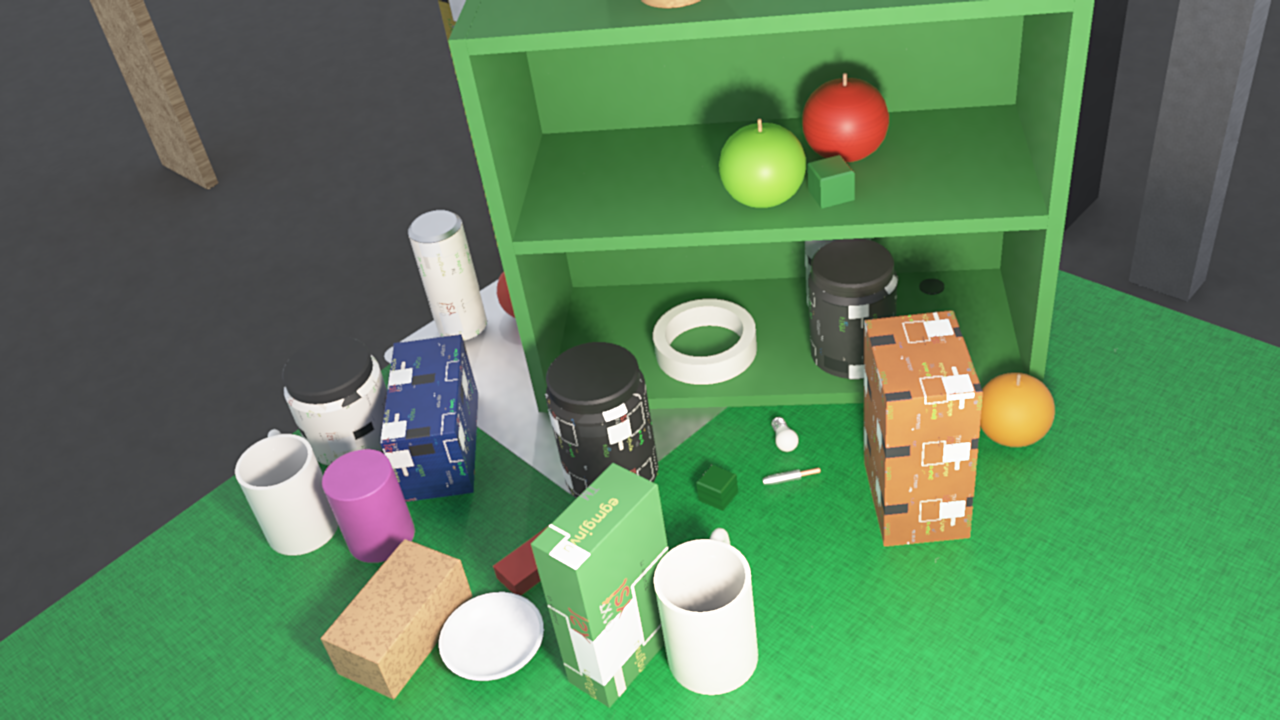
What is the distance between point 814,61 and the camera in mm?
1083

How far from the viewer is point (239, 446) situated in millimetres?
2558

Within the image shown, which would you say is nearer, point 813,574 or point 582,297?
point 813,574

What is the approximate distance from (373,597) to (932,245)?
64.0cm

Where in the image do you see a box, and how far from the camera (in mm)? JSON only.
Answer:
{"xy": [605, 581], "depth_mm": 831}

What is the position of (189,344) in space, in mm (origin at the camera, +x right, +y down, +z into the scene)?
(-1068, -37, 2852)

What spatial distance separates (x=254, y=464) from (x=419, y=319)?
5.866 ft

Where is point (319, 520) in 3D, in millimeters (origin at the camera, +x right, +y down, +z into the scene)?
(-279, 140, 1047)

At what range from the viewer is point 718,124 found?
1.130 m

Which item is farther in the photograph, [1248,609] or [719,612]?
[1248,609]

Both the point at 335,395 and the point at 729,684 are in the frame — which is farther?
the point at 335,395

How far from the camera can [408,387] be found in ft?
3.564

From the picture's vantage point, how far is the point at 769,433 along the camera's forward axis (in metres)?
1.098

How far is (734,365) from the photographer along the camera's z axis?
113.3cm

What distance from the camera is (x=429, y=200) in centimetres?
320.6

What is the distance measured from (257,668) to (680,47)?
2.109 ft

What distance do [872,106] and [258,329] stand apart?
2.161 meters

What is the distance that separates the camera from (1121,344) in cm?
113.1
